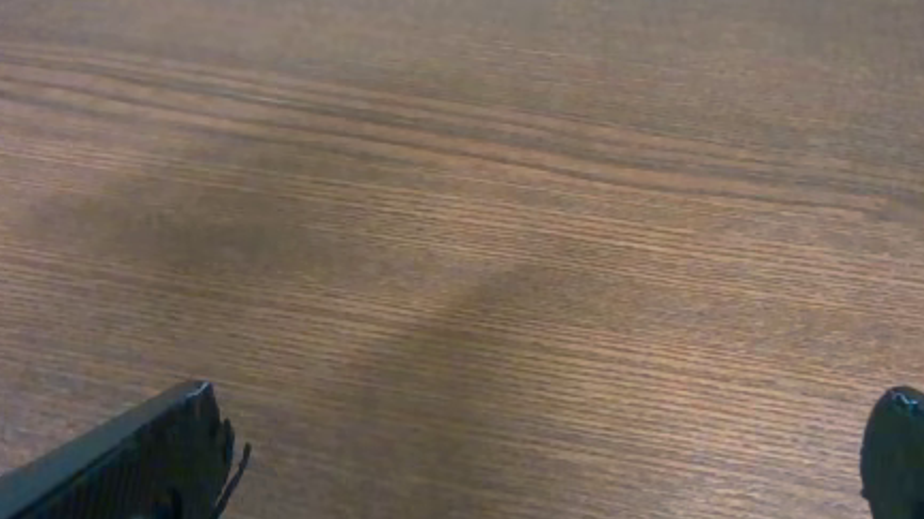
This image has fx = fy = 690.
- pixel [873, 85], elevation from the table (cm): 0.0
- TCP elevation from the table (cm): 11.6
